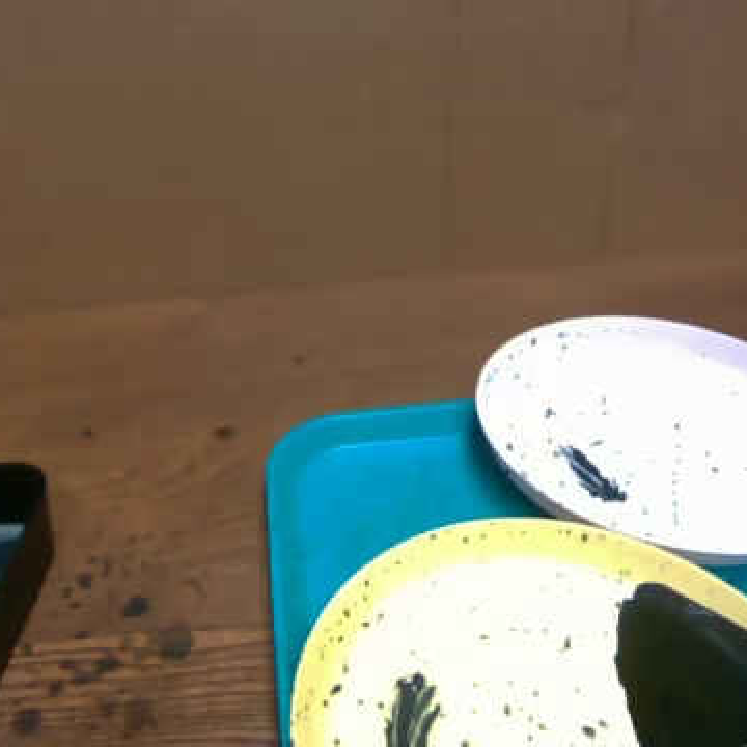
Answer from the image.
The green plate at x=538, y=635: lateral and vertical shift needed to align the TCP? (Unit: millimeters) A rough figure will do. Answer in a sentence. 101 mm to the right and 143 mm down should do it.
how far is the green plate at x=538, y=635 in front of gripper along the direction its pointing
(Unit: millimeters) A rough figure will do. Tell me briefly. 128 mm or so.
